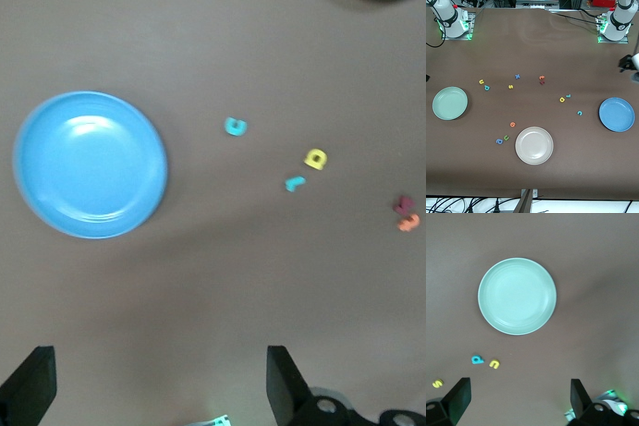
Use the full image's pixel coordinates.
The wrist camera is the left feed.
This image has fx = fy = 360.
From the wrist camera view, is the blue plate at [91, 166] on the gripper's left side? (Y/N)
Y
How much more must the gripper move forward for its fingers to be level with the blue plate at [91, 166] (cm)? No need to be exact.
34
